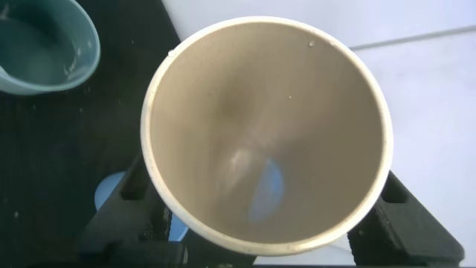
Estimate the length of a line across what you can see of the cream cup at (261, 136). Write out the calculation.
Real size ≈ 7.5 cm
Opposite edges: (140, 136), (392, 136)
Apparent size = 392 - 140 = 252 px
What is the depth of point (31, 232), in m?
0.235
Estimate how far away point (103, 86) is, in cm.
27.8
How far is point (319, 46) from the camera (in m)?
0.088
